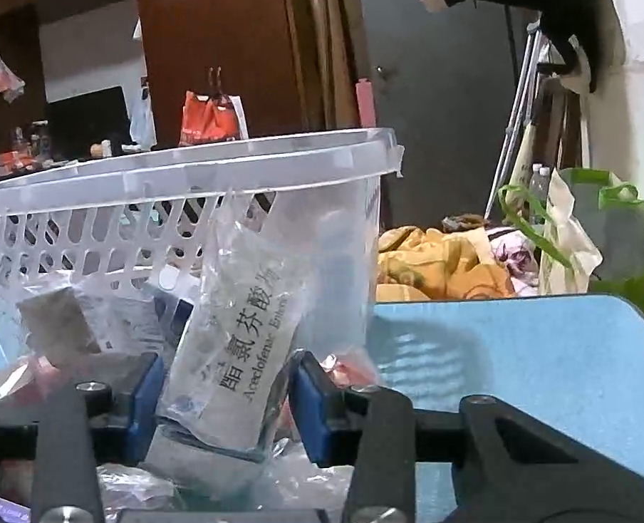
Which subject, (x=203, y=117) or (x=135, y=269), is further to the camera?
(x=203, y=117)

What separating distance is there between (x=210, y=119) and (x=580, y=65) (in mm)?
1778

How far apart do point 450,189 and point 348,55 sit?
896 millimetres

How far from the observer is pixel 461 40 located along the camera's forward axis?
253.5cm

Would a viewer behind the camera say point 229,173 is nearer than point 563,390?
Yes

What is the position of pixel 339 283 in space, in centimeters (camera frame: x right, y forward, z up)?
(0.8, 25.4, -1.1)

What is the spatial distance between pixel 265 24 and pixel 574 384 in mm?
2455

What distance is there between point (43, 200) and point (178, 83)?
2518 millimetres

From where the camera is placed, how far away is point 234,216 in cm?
23.0

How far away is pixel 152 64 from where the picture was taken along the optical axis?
2.525 m

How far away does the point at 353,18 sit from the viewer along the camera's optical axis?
2641mm

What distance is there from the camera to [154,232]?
0.245 meters

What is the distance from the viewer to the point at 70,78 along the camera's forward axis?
310.5 cm

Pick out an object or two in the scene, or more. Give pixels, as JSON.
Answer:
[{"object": "clear plastic basket", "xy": [162, 177]}, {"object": "clear bag", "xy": [233, 363]}]

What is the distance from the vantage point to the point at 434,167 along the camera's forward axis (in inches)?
107.40

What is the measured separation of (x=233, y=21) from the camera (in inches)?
93.83

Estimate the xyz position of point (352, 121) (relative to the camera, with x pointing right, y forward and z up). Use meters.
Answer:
(0.174, 2.775, 0.740)

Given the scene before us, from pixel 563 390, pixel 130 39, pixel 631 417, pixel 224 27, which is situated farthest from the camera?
pixel 130 39
